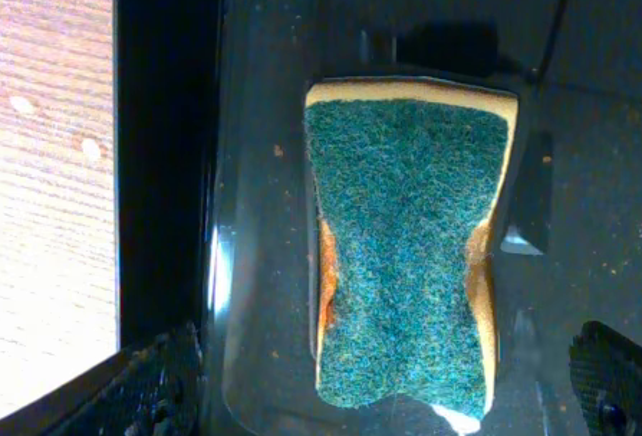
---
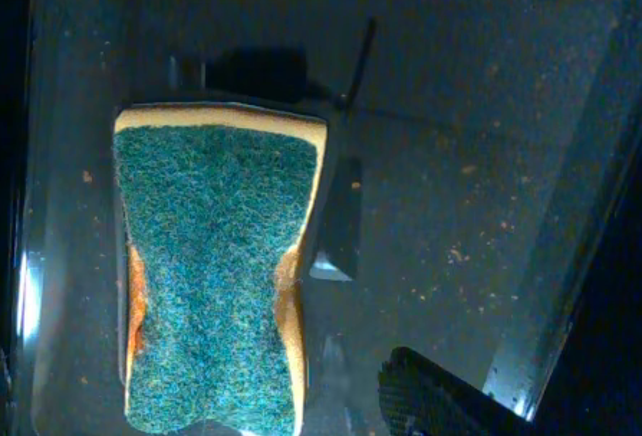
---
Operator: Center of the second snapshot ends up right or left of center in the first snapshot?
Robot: Right.
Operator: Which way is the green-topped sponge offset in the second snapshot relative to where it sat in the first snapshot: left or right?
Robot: Left.
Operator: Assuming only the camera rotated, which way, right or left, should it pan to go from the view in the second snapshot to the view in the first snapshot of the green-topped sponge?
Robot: Left.
